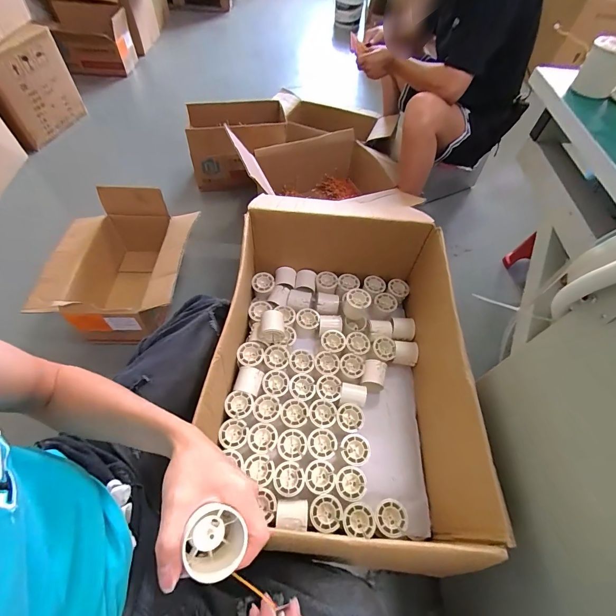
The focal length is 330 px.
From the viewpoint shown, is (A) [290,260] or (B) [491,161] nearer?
(A) [290,260]

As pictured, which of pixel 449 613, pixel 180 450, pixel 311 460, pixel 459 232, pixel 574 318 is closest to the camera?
pixel 180 450

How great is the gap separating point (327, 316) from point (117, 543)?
547mm

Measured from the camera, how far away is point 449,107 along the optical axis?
3.202 feet

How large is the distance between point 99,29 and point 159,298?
188.9 cm

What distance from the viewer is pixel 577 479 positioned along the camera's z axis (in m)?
0.674

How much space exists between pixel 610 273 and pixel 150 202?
1095mm

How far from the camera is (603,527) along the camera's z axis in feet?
2.023

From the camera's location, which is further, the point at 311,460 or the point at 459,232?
the point at 459,232

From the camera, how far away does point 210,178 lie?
1417 mm

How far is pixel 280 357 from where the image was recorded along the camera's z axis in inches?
28.05

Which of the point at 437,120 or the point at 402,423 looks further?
the point at 437,120

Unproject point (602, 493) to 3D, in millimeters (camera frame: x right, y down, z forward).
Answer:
(568, 358, 641)

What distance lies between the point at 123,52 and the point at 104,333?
191.0 centimetres

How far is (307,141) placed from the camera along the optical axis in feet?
4.113

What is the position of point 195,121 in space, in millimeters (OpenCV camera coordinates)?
(-454, -753, 1341)

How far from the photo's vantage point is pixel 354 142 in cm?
129.5

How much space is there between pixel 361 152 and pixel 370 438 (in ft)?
3.538

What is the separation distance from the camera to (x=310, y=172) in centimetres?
134.5

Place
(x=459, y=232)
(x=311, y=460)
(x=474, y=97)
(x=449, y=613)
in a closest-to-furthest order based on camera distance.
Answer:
1. (x=311, y=460)
2. (x=449, y=613)
3. (x=474, y=97)
4. (x=459, y=232)

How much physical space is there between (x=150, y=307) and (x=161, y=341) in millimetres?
282

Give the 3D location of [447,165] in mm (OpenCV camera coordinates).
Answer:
(556, -567, 1321)

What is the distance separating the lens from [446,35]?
1.060 meters
